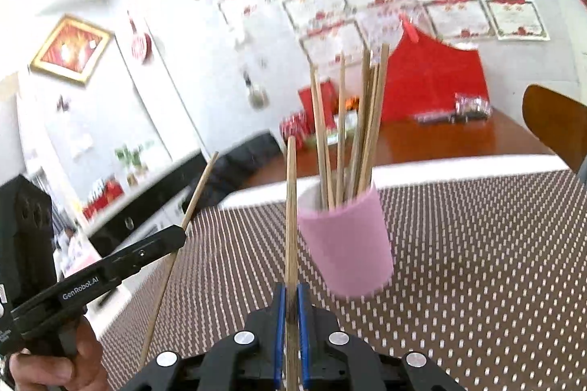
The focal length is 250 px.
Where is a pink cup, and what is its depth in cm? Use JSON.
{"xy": [347, 240], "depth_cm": 21.0}
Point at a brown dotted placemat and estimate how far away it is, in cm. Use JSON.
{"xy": [499, 287], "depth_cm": 17.0}
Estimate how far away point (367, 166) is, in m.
0.216
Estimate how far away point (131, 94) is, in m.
1.281
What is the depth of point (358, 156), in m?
0.225
